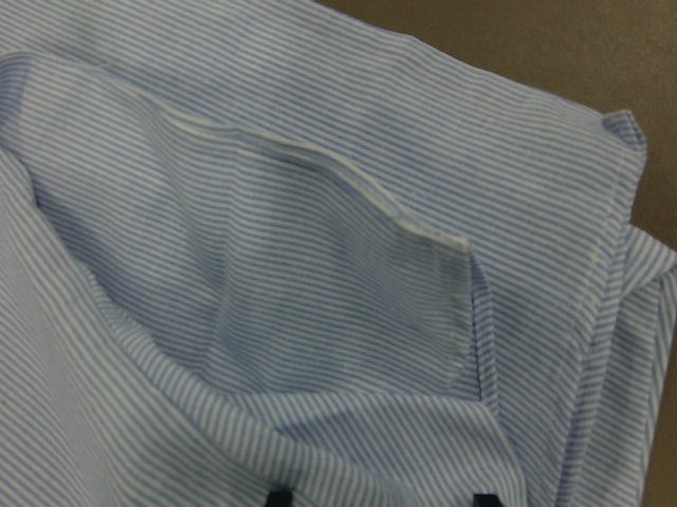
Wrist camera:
**Let me know the depth of the spot at <321, 371>. (in m)**
0.176

**Let me know the depth of the spot at <555, 245>. (in m)**
0.161

**Let me know the depth of the spot at <18, 79>. (in m)**
0.197

**Let me know the depth of the spot at <190, 90>. (in m)**
0.192

**Let me know the depth of the spot at <235, 166>. (in m)**
0.175

**Let me know the depth of the spot at <525, 202>. (in m)**
0.164

**how far the spot at <525, 202> from the spot at <18, 79>
(in m)**
0.202

